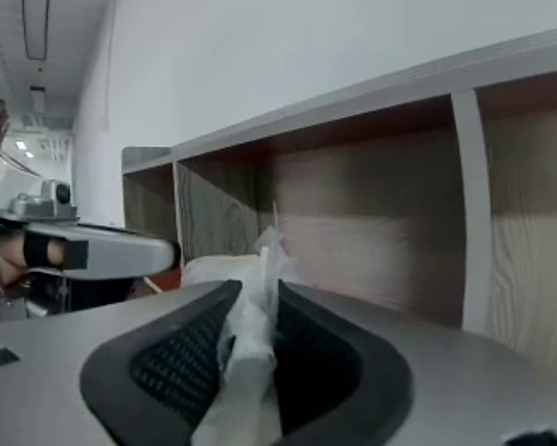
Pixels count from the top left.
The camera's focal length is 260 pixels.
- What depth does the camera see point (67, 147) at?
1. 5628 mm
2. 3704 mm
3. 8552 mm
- 2
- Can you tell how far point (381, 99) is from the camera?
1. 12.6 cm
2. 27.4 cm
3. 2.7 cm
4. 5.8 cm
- 1
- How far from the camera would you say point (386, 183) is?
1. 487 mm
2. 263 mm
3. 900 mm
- 2
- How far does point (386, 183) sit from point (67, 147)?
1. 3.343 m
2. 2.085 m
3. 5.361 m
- 3
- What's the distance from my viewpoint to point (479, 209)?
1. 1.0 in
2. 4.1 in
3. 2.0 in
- 2
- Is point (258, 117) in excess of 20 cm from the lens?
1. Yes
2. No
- 1
